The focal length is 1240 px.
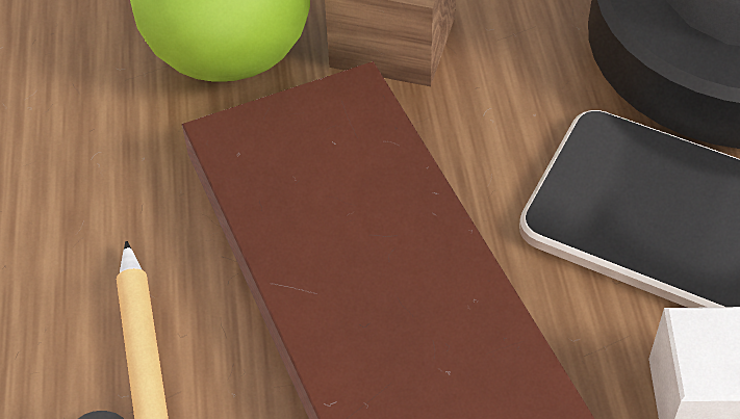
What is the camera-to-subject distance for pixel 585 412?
0.425m

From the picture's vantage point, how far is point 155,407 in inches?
17.37

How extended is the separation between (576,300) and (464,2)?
0.567ft

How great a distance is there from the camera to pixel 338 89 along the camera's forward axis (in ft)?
1.709

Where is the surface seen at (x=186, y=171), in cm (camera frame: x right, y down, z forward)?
(-7.7, -1.6, 52.3)

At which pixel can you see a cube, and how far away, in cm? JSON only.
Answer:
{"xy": [391, 12], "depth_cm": 52.1}

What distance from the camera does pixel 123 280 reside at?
1.560 ft

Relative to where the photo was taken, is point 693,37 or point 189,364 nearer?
point 189,364

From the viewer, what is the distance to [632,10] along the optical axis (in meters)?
0.526

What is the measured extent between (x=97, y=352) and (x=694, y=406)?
0.219m

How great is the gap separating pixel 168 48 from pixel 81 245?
90 millimetres

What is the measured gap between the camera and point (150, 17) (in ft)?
1.683

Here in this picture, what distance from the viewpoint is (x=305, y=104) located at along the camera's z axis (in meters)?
0.516

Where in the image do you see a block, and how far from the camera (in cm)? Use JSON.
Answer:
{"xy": [718, 377], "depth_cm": 41.4}

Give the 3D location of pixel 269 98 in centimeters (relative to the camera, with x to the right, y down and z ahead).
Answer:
(-4.2, -4.7, 51.9)

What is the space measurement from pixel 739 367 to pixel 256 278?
175mm

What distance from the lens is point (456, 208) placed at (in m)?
0.481
